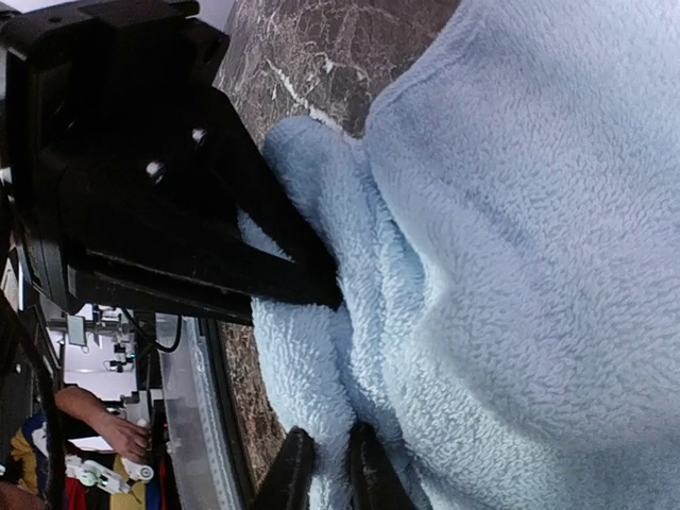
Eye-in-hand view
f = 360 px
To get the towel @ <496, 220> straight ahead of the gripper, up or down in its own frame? up
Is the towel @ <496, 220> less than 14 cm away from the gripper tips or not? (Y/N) Y
